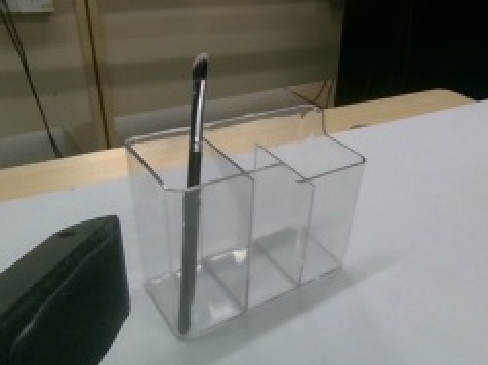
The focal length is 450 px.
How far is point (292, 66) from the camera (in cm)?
183.0
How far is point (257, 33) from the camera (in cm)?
164.8
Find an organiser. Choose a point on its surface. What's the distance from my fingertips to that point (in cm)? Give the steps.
Where the fingertips would meet: pixel (330, 228), depth ≈ 11.2 cm
Organiser: pixel (275, 193), depth ≈ 23.1 cm
Ahead = object depth - fingertip depth = 23.1 - 11.2 = 11.9 cm
Right of the fingertips ≈ -1.7 cm
Down from the fingertips ≈ -1.1 cm
Distance = sqrt(ahead^2 + right^2 + down^2) = sqrt(11.9^2 + (-1.7)^2 + (-1.1)^2) = 12.1 cm
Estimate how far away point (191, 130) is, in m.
0.244
